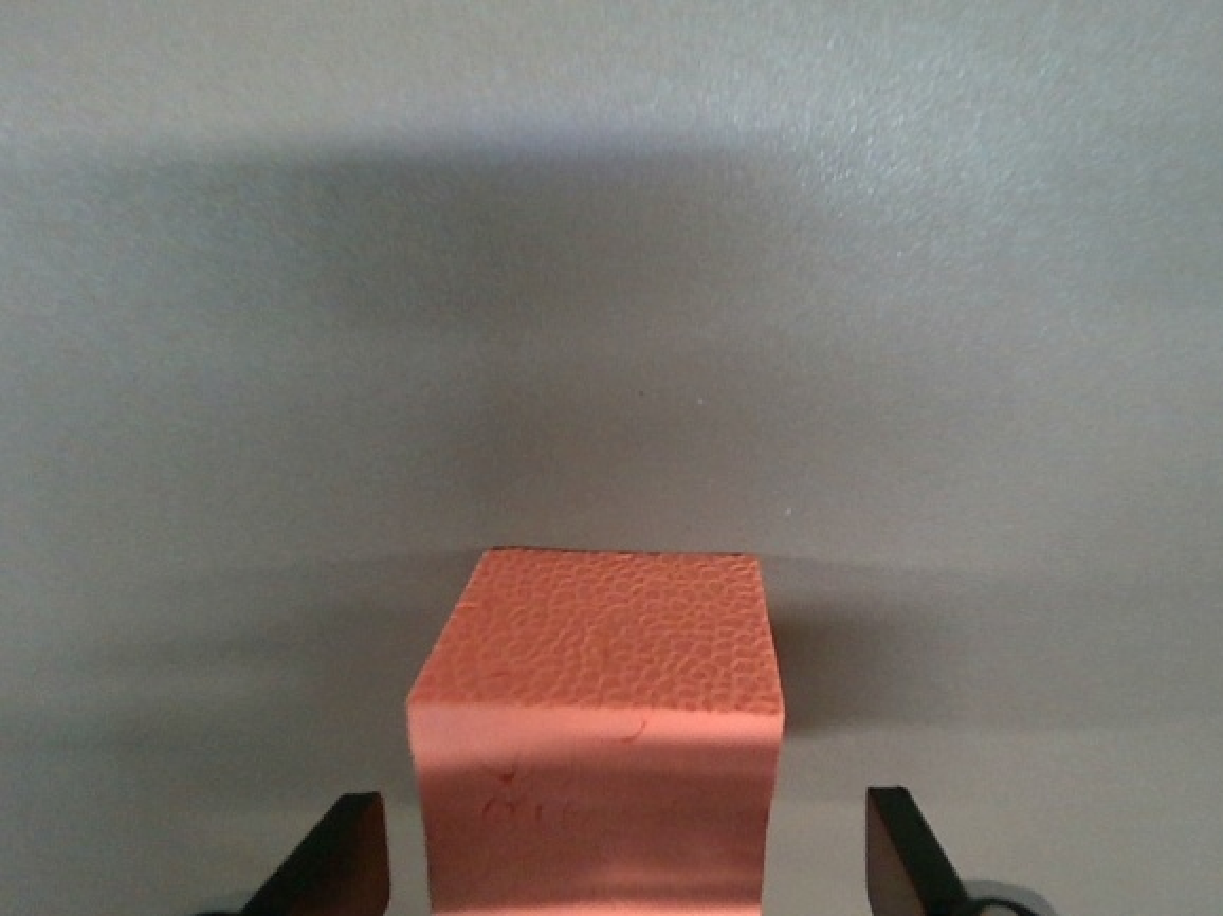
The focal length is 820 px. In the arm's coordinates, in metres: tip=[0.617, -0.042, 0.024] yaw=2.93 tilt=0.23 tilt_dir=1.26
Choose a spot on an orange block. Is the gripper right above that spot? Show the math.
Orange block: pixel (599, 766)
Where the gripper would land: (628, 809)
Gap right in the picture ~ -0.002 m
Gap up in the picture ~ 0.026 m
Picture right, in the arm's axes = (cos(yaw), sin(yaw)) = (cos(2.93), sin(2.93)) = (-0.978, 0.210)
Picture up, in the arm's axes = (-sin(yaw), cos(yaw)) = (-0.210, -0.978)
Move = gap right * picture right + gap up * picture up = -0.002 * (-0.978, 0.210) + 0.026 * (-0.210, -0.978) = (-0.004, -0.026) m
New position = tip + move = (0.617, -0.042) + (-0.004, -0.026) = (0.613, -0.068) m
Length of the move = sqrt((-0.004)**2 + (-0.026)**2) = 0.026 m
Lined up (within 0.02 m)? 0.026 >= 0.02, so no
